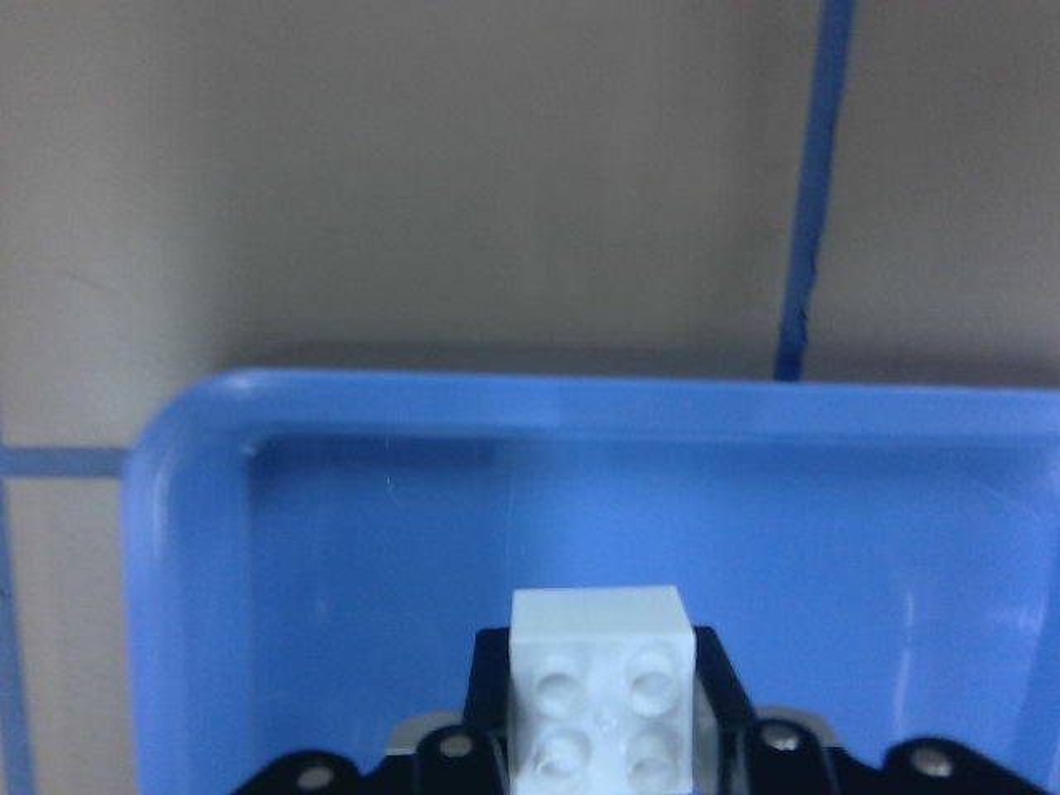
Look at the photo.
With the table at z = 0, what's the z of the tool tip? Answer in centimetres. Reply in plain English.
The drop is 9.1 cm.

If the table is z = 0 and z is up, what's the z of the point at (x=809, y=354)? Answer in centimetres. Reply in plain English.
Its height is 0.0 cm.

